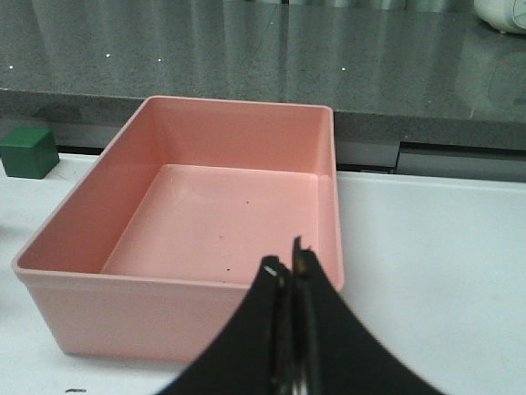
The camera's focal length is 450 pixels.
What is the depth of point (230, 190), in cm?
58.2
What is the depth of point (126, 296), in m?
0.33
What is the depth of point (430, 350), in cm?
39.3
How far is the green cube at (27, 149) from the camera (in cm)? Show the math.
Physical span ≈ 6.6 cm
Edges: (27, 128), (27, 177)
Span in the image = 177 - 128 = 49 px
Depth = focal length * physical span / span in the image = 450 * 6.6 / 49 = 60.6 cm
